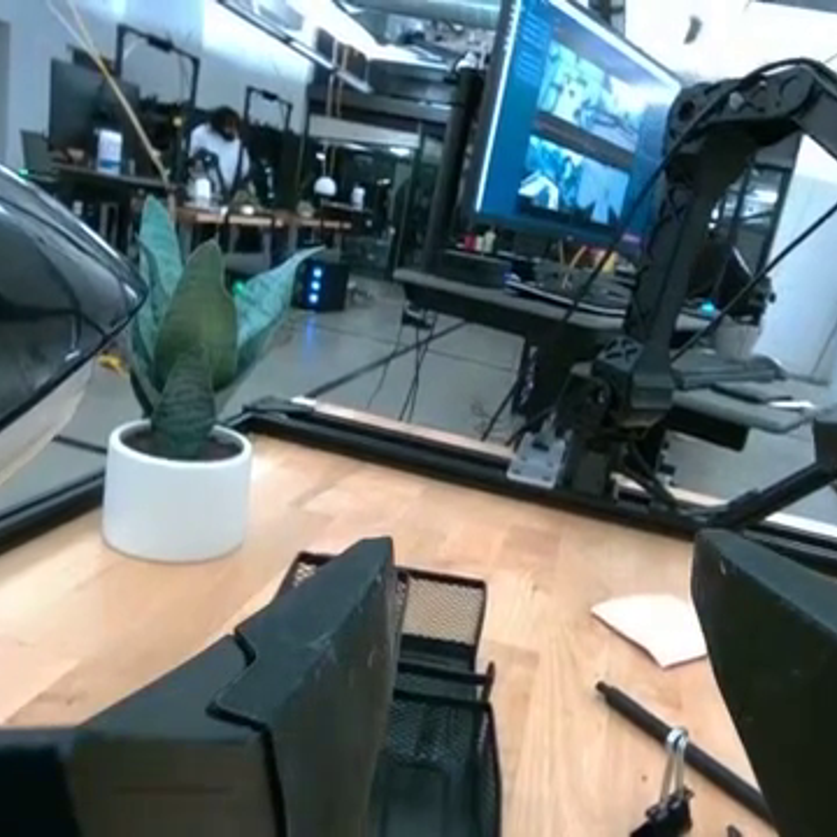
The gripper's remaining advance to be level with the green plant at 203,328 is 382 millimeters.
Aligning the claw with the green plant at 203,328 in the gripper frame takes 185 millimeters to the left and 51 millimeters down.
